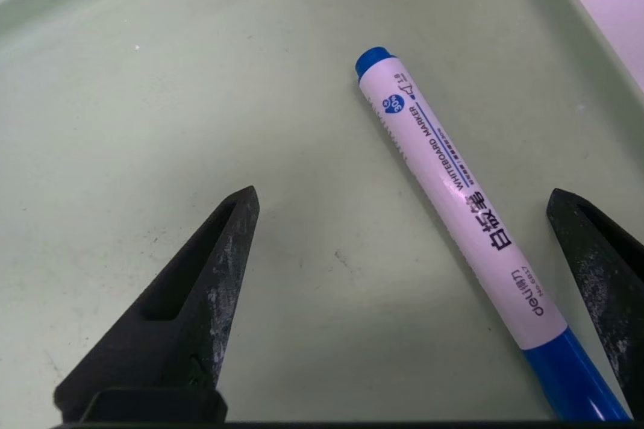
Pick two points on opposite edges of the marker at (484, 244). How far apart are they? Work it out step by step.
Real size ~ 1.5 cm
Edge pixels: (464, 257), (506, 230)
Apparent size = sqrt((506 - 464)**2 + (257 - 230)**2) = 50 px
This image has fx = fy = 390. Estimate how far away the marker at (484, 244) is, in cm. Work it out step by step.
Distance from the camera = focal length * real size / apparent size = 390 * 1.5 / 50 = 11.7 cm
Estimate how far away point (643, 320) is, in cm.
7.8
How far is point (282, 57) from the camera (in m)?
0.151
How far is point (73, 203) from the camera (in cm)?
15.1
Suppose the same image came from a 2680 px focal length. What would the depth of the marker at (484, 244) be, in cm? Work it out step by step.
Distance from the camera = focal length * real size / apparent size = 2680 * 1.5 / 50 = 80.4 cm
